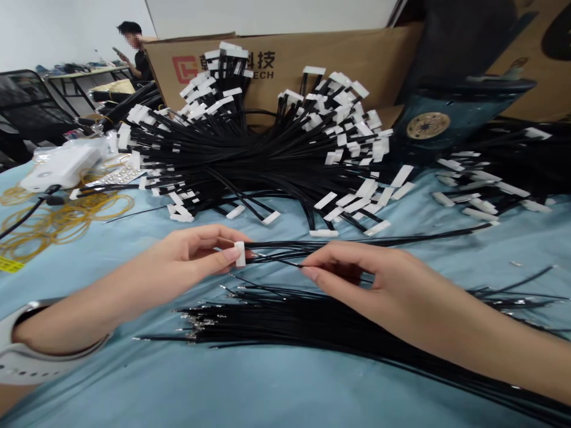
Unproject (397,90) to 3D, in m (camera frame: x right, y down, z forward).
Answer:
(0.148, -0.224, 0.299)

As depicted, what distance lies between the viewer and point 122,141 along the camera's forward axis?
17.3 centimetres

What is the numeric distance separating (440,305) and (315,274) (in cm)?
6.8

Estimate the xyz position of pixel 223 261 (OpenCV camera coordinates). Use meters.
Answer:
(-0.051, 0.052, 0.147)

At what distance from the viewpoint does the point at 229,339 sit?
5.48 inches

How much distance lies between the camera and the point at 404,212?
0.28 metres

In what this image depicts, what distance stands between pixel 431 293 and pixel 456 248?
0.16 m

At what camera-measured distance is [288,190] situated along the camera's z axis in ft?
0.81

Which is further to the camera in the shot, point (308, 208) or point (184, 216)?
point (308, 208)

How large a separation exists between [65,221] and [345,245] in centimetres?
34.0

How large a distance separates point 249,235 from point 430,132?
25.6 centimetres

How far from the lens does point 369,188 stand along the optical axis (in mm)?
242

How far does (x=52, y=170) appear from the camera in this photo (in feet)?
0.69

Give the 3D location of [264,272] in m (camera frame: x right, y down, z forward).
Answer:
(-0.022, 0.077, 0.187)

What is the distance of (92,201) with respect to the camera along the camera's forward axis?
8.48 inches

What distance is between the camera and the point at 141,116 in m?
0.20

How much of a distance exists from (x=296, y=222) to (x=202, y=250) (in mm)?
126

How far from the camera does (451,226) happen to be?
0.27 meters

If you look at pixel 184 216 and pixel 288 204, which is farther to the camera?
pixel 288 204

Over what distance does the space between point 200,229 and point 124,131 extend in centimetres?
18.4
